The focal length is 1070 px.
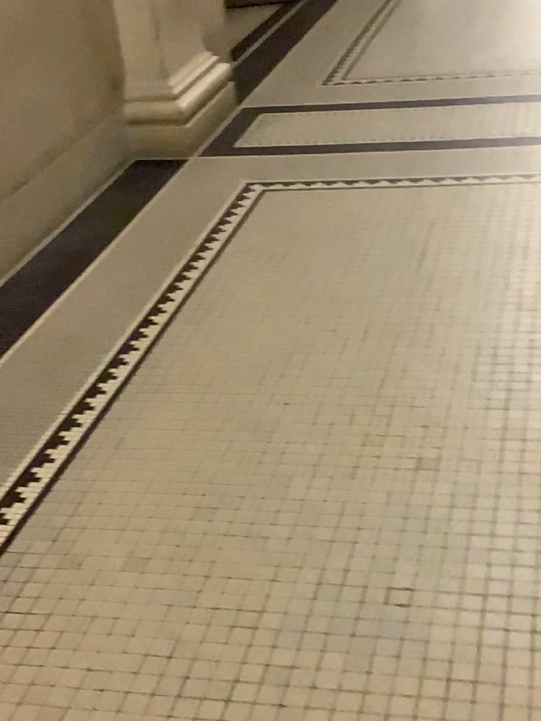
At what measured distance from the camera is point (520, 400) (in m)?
2.48

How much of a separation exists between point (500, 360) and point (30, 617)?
52.0 inches

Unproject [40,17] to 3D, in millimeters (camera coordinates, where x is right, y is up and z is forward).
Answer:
(-758, 1133, 3696)

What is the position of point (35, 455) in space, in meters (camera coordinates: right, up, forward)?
(-0.55, -0.22, 2.51)

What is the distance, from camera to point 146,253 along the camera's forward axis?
3.61 meters

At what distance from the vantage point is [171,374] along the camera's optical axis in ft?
9.18

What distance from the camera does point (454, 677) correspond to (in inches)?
67.7

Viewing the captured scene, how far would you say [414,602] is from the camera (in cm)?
190

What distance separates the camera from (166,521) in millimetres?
2209

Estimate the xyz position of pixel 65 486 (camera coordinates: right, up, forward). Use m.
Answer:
(-0.45, -0.28, 2.38)

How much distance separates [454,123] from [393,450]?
2.51m

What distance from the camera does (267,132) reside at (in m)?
4.63

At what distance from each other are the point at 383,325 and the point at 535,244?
0.70 meters

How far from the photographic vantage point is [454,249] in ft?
11.0

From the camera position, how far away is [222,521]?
2187mm

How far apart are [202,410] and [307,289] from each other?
723 millimetres
